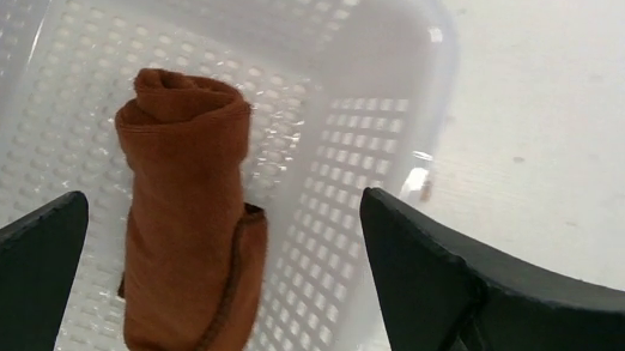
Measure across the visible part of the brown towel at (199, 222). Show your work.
Actual size ~ 7.5 cm
Edges: (128, 225), (266, 221)
Size in pixels = sqrt((266 - 128)**2 + (225 - 221)**2) = 138 px
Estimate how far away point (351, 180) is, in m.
0.241
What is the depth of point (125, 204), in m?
0.303
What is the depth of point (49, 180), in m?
0.301
